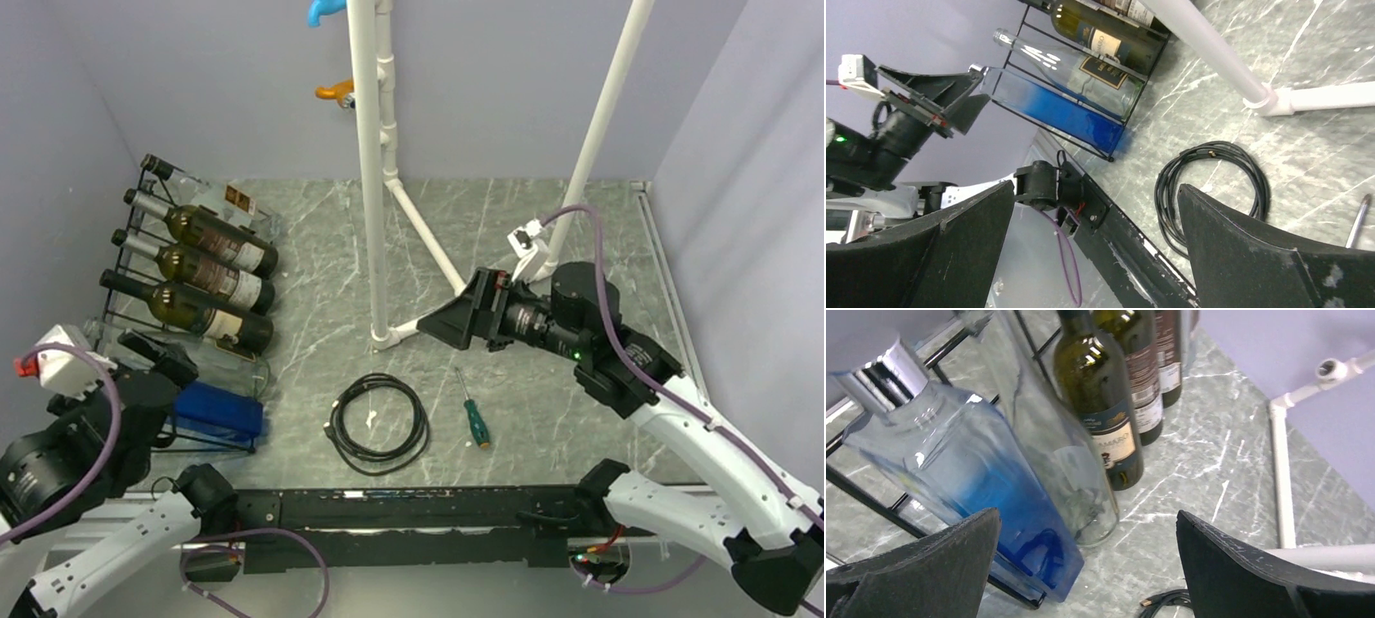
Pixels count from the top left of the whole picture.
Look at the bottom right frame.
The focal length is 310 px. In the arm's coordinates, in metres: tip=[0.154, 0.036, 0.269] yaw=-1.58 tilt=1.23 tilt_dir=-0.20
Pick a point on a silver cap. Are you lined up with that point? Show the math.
Silver cap: at (888, 379)
Where the gripper would land if lowered straight down: (1028, 537)
Error right in the picture ≈ -0.092 m
Error up in the picture ≈ 0.050 m
Picture right, in the arm's axes = (cos(yaw), sin(yaw)) = (cos(-1.58), sin(-1.58)) = (-0.009, -1.000)
Picture up, in the arm's axes = (-sin(yaw), cos(yaw)) = (1.000, -0.009)
Move = error right · picture right + error up · picture up = -0.092 · (-0.009, -1.000) + 0.050 · (1.000, -0.009) = (0.051, 0.092) m
New position = tip + move = (0.154, 0.036) + (0.051, 0.092) = (0.205, 0.128) m
Distance to move = √(0.051² + 0.092²) = 0.105 m
Lined up (within 0.02 m)? 0.105 ≥ 0.02, so no
